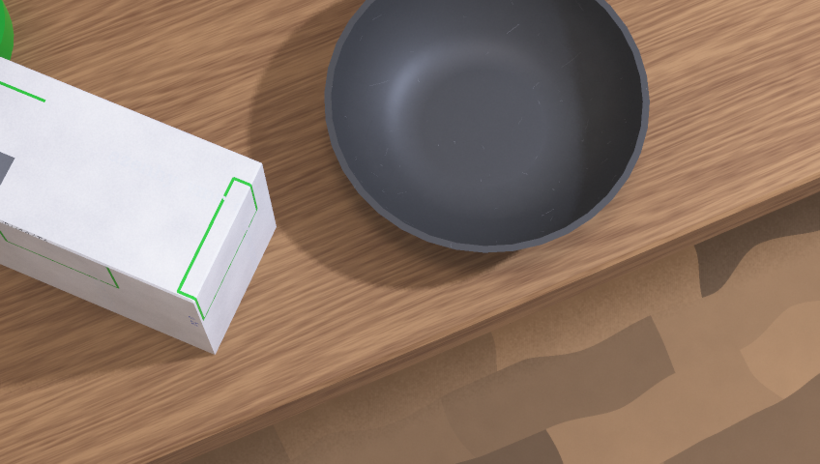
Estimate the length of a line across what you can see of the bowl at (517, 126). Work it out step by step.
Actual size ≈ 13.8 cm
Edge pixels: (327, 126), (647, 126)
Size in the image = 647 - 327 = 320 px
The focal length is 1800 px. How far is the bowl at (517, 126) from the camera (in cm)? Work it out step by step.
Distance from the camera = focal length * actual size / size in the image = 1800 * 13.8 / 320 = 77.6 cm
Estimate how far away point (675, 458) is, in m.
1.514
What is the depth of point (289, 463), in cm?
151.3
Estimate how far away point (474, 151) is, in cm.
80.7
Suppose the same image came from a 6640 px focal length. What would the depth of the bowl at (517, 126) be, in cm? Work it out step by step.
Distance from the camera = focal length * actual size / size in the image = 6640 * 13.8 / 320 = 286.4 cm
